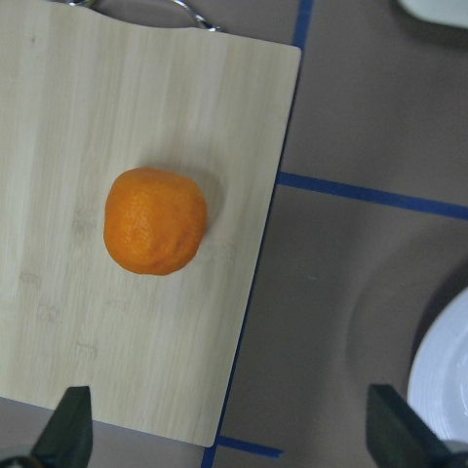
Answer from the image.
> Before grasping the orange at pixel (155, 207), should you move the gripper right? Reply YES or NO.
NO
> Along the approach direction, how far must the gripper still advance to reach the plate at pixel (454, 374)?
roughly 174 millimetres
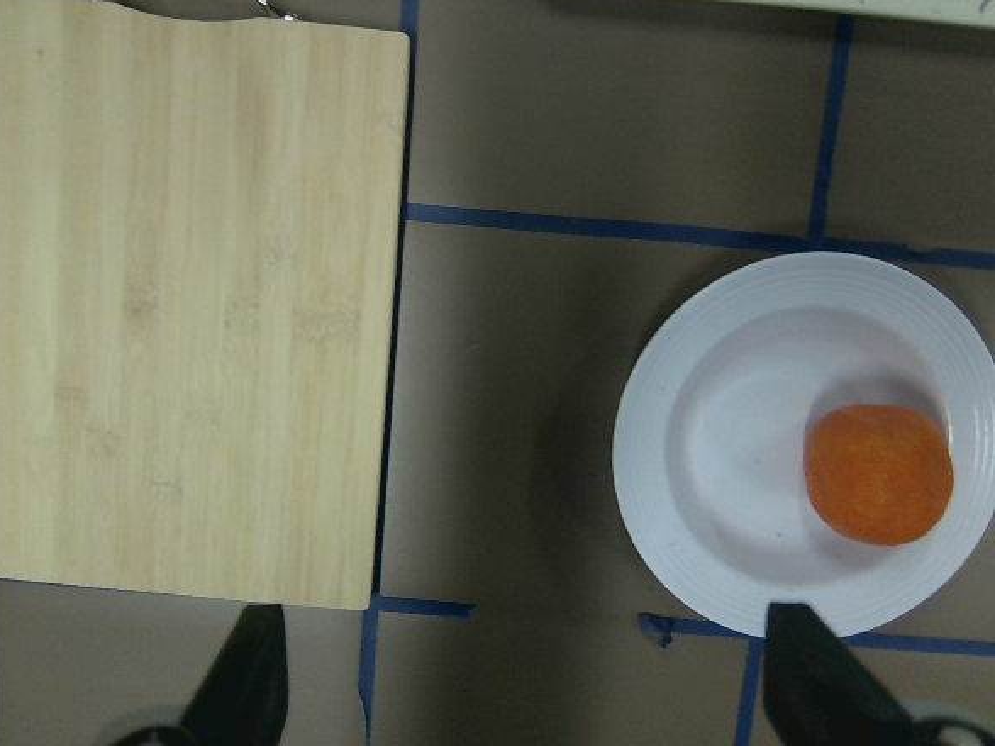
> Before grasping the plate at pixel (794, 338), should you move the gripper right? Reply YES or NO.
YES
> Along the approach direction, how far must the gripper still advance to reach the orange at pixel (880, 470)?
roughly 253 millimetres
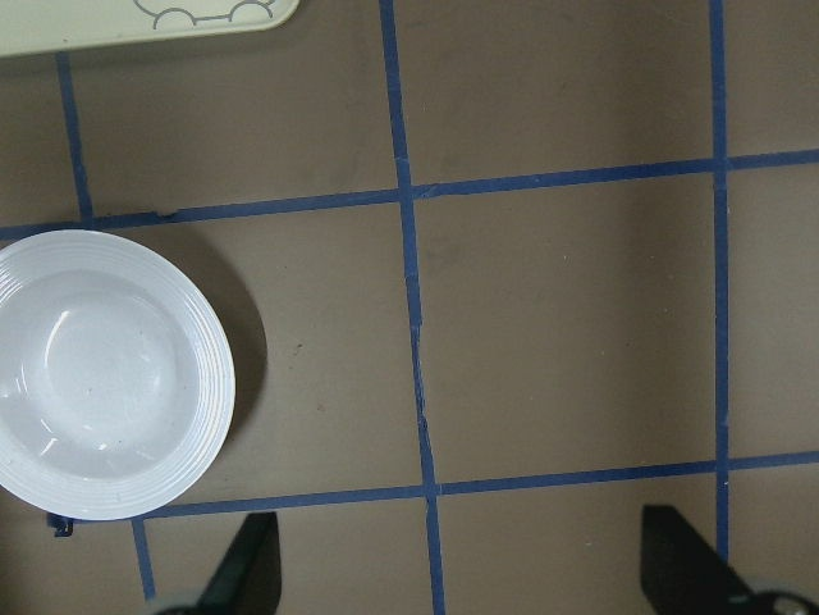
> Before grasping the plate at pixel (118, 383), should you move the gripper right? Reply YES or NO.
NO
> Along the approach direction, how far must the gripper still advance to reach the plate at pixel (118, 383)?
roughly 309 millimetres
